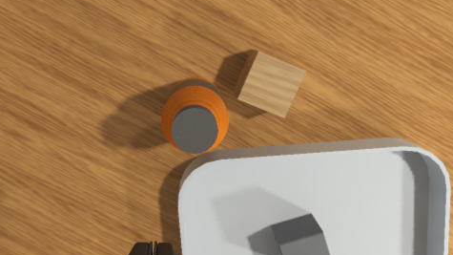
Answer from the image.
[request] Give me the in-plane correction for aiming the gripper at the block seen at column 268, row 83. Answer in millimeters. Format: JSON Positive means right and down.
[reply] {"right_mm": 77, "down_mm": -35}
[request] After going 80 mm forward, am I still short of the cube seen at column 302, row 248? Format: JSON
[reply] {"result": true}
[request] In its own camera frame, must the tool tip rise or drop to point straight at the bottle seen at column 195, row 116? Format: JSON
[reply] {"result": "up"}
[request] To point the jaws dead-on at the cube seen at column 302, row 248, how much should they move horizontally and vertically in the gripper frame? Answer in millimeters. Format: JSON Positive means right and down.
[reply] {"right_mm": 110, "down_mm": 101}
[request] My fingers vs the bottle seen at column 195, row 116: how far apart, left to right? Answer in millimeters. Format: JSON Count right as positive.
[reply] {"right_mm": 19}
